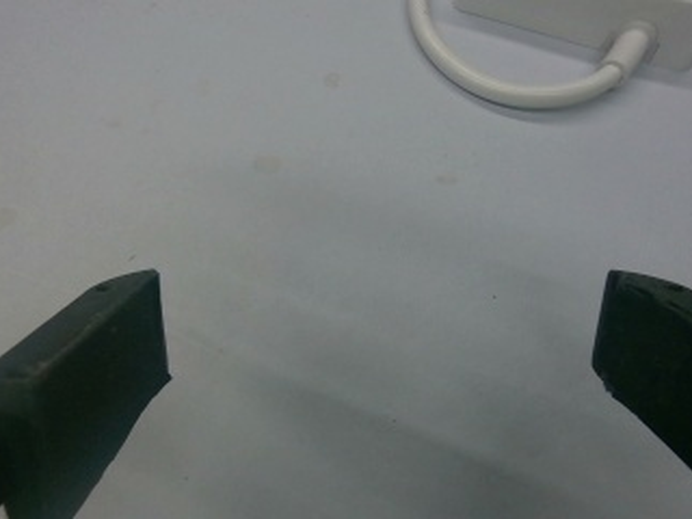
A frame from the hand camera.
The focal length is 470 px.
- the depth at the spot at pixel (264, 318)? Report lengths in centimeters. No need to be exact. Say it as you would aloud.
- thirteen centimetres
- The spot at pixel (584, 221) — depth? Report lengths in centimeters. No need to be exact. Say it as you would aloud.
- fourteen centimetres
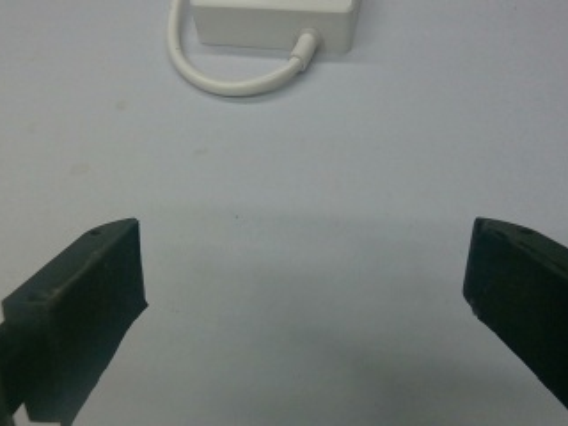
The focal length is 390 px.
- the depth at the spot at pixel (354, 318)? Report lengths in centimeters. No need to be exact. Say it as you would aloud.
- fourteen centimetres
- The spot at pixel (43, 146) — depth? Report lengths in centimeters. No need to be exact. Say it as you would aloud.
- nineteen centimetres
